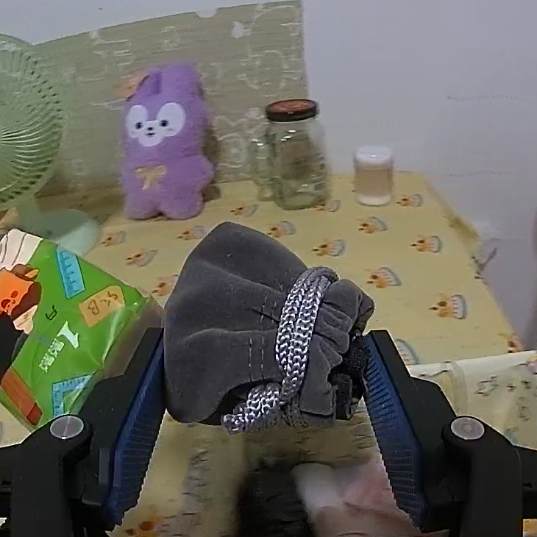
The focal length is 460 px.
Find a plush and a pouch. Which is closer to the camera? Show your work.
Plush: at (166, 143), depth ≈ 60.6 cm
Pouch: at (256, 330), depth ≈ 10.3 cm
Comparison: 10.3 < 60.6
Closer: pouch
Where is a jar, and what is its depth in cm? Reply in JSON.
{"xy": [296, 154], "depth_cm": 59.3}
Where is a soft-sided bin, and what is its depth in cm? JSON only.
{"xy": [491, 382], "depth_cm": 22.9}
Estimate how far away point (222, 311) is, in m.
0.109
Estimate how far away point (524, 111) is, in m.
0.664
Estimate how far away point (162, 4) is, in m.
0.605
